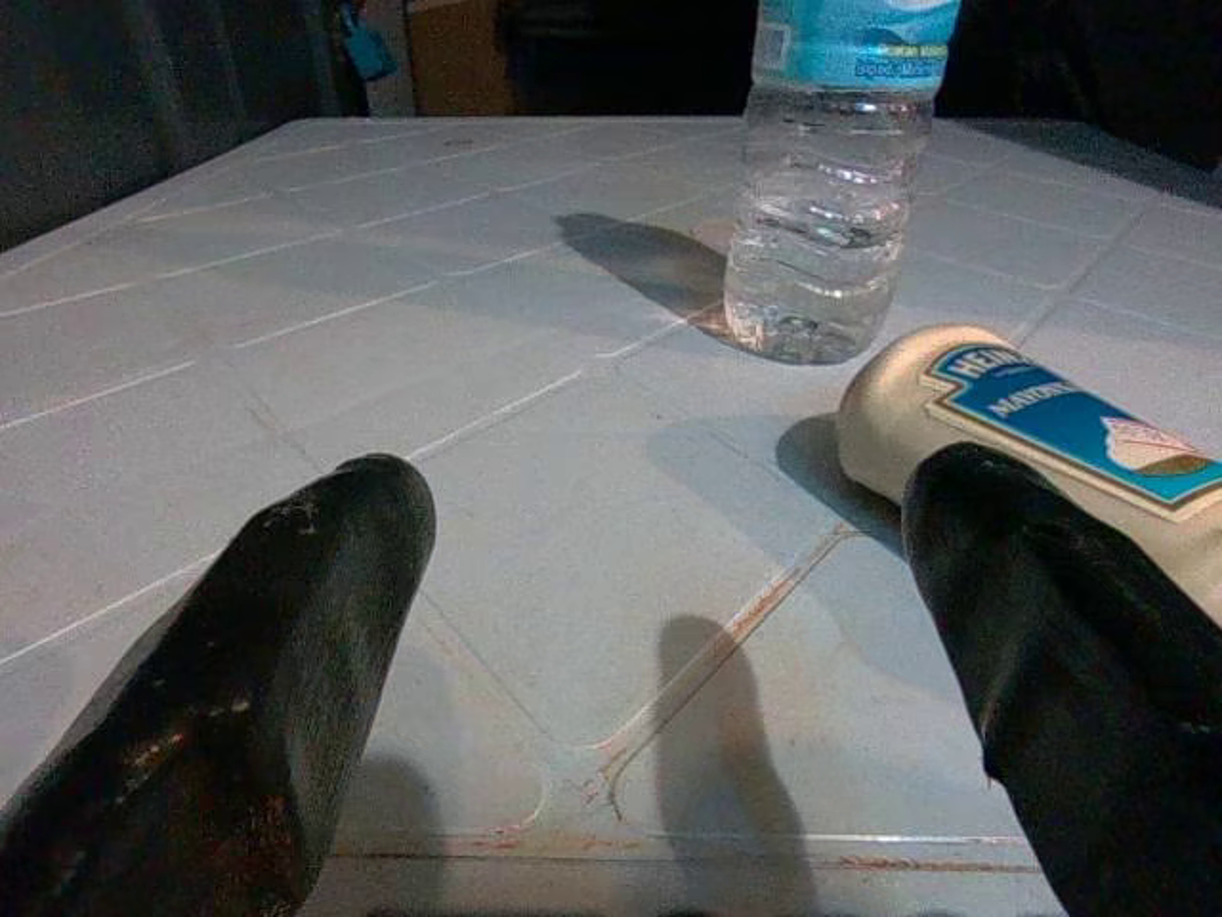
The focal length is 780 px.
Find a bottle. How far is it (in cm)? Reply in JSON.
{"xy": [846, 71], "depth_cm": 22.9}
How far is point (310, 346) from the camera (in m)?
0.300
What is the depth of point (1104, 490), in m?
0.161
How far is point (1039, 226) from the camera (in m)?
0.450
